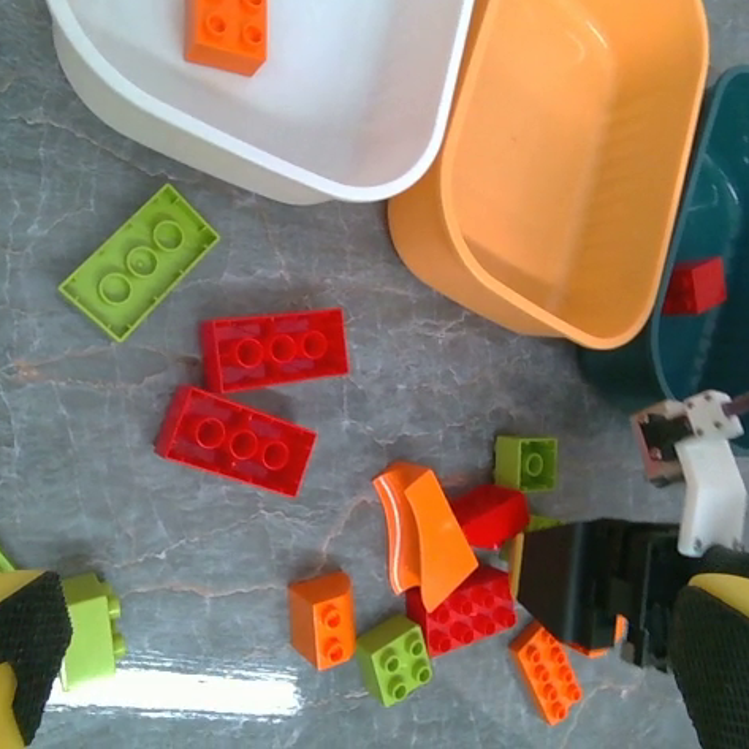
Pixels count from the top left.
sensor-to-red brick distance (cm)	42.5
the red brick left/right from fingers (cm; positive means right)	22.3
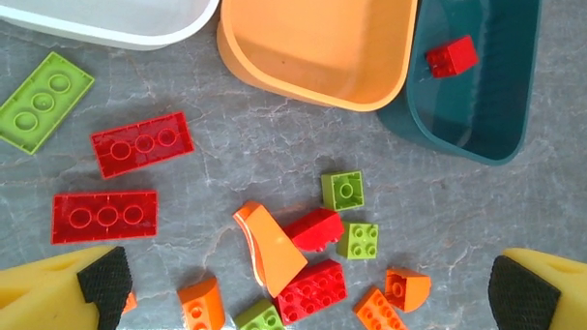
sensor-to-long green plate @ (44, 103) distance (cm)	25.4
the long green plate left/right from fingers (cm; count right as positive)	-17.8
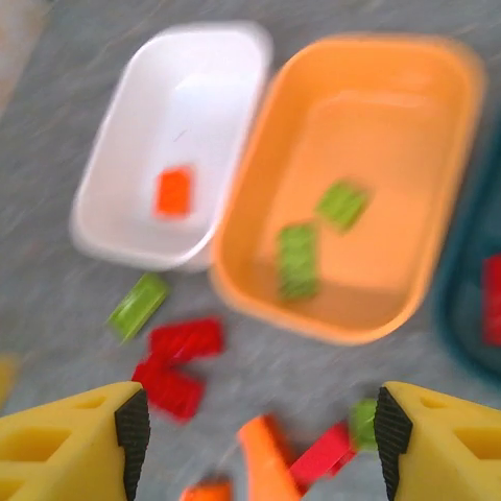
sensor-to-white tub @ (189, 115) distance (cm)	46.3
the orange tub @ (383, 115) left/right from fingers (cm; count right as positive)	11.4
